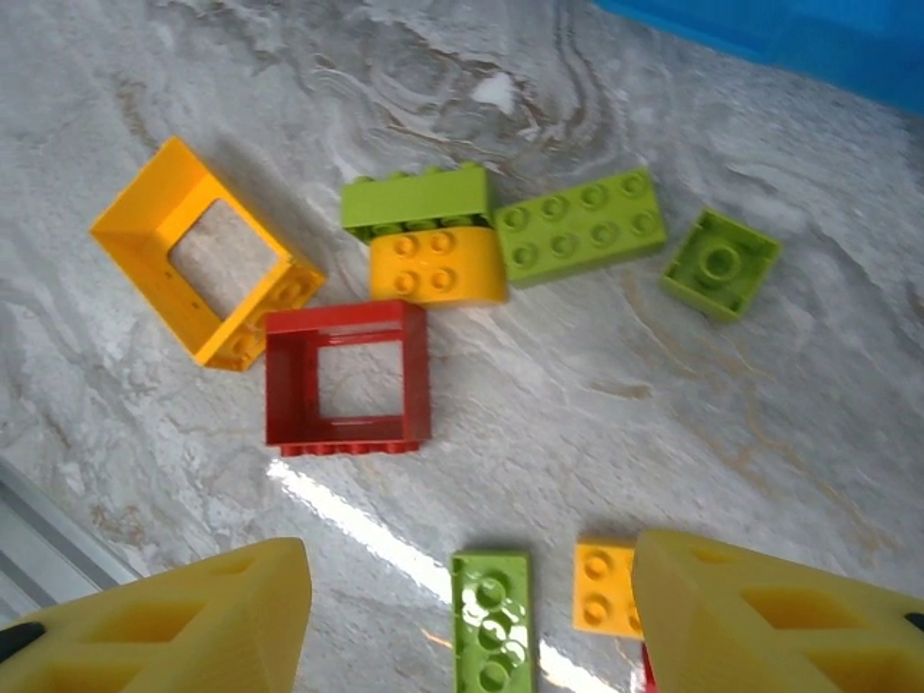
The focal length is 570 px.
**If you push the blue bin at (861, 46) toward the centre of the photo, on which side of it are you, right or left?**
right

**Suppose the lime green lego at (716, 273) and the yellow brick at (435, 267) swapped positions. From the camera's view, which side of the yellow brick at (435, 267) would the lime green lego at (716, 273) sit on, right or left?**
left

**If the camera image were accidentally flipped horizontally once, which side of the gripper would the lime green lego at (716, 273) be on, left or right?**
left

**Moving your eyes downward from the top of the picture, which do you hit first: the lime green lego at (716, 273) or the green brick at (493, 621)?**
the lime green lego

